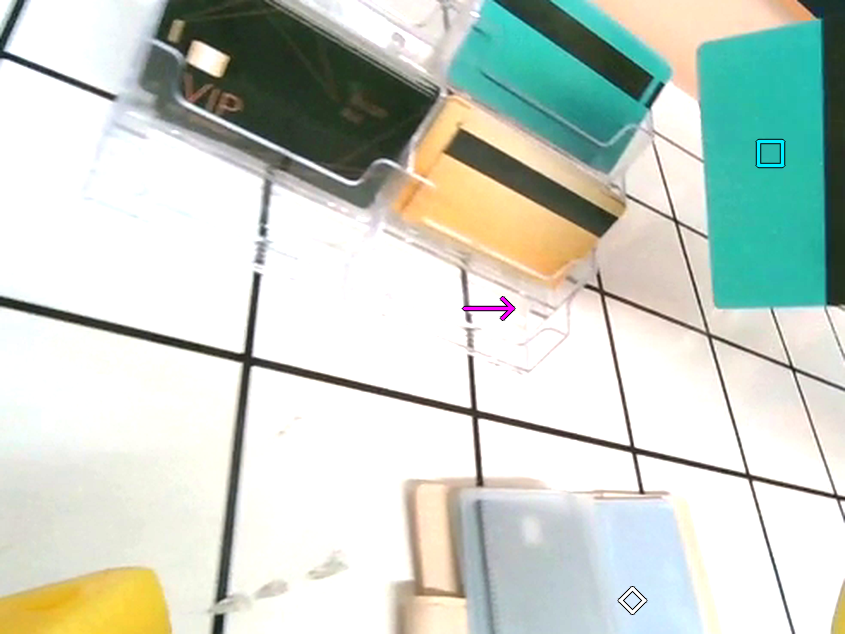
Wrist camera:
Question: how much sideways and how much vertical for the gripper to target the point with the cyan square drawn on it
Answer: The in-plane displacement between the gripper axis and the point with the cyan square drawn on it amounts to 8.2 centimeters right and 3.6 centimeters up.

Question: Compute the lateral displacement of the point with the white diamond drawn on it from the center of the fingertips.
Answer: The side offset from the fingertips to the point with the white diamond drawn on it works out to 5.8 centimeters right.

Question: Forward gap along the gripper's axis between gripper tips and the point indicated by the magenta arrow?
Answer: Looking down the gripper's axis, the fingertips are behind the point indicated by the magenta arrow by 25.0 centimeters.

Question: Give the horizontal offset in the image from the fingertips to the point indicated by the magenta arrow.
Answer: In the left-right direction, the point indicated by the magenta arrow is displaced from the claw by 0.8 centimeters right.

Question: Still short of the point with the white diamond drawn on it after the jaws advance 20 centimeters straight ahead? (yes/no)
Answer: no

